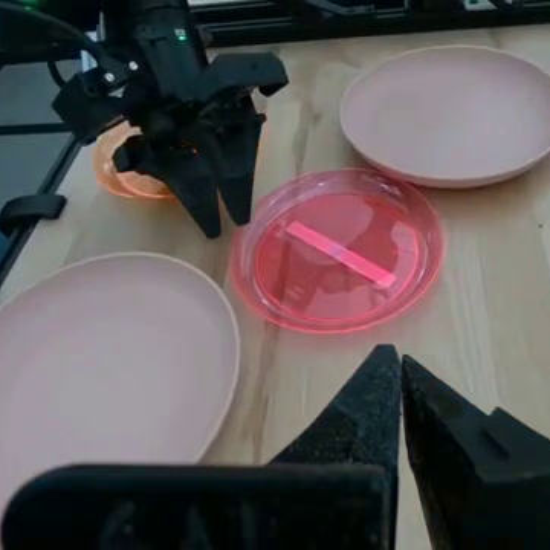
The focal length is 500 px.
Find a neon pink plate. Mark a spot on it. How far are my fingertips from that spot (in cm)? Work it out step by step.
Where the fingertips would meet: at (390, 363), depth ~ 10.9 cm
Neon pink plate: at (338, 245), depth ~ 37.3 cm
Forward = object depth - fingertip depth = 37.3 - 10.9 = 26.4 cm
Right of the fingertips ~ -1.3 cm
Down from the fingertips ~ -4.4 cm
Straight-line distance = sqrt(forward**2 + right**2 + down**2) = sqrt(26.4**2 + (-1.3)**2 + (-4.4)**2) = 26.8 cm
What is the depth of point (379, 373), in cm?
8.9
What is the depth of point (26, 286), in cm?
38.0
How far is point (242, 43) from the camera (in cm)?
57.1
